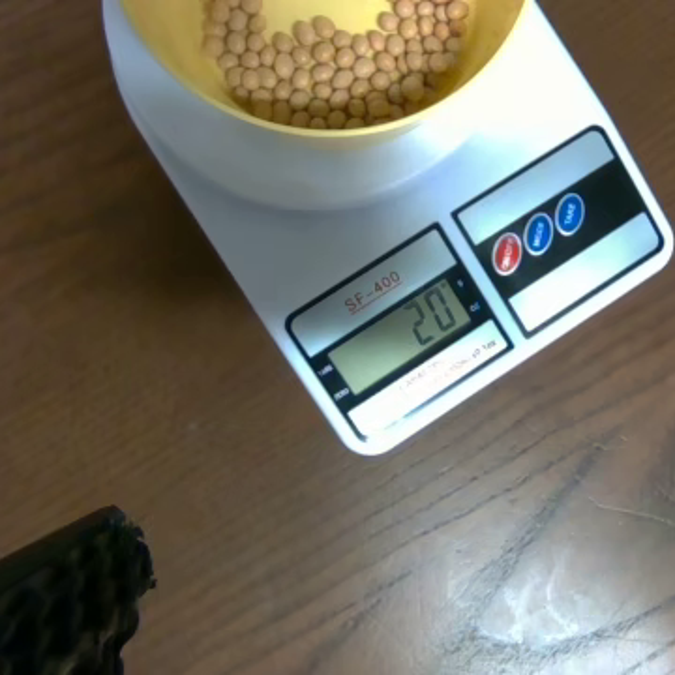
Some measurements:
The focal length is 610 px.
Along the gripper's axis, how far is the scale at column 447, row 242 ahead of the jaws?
~14.7 cm
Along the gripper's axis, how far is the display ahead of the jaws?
~13.3 cm
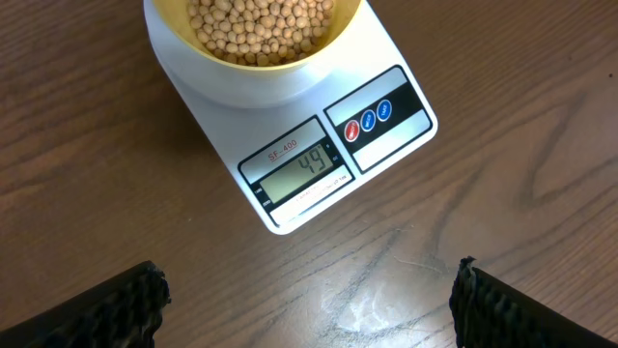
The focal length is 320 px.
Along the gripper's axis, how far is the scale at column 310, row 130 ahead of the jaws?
~14.5 cm
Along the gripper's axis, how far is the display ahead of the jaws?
~13.2 cm
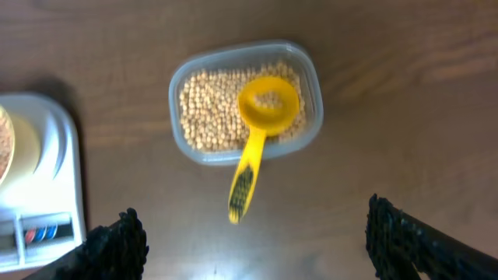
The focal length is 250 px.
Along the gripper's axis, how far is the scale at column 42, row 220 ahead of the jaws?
~16.6 cm
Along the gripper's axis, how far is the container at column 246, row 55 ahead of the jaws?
~21.6 cm
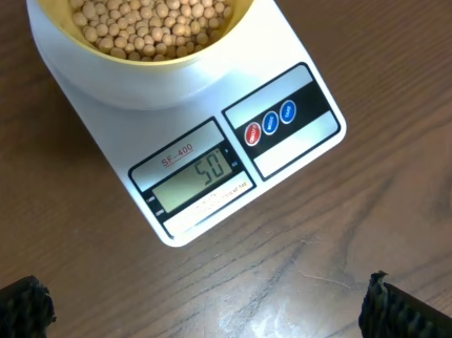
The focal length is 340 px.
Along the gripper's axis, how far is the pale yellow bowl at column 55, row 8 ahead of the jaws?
~11.5 cm
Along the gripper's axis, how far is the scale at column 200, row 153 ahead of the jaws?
~13.8 cm
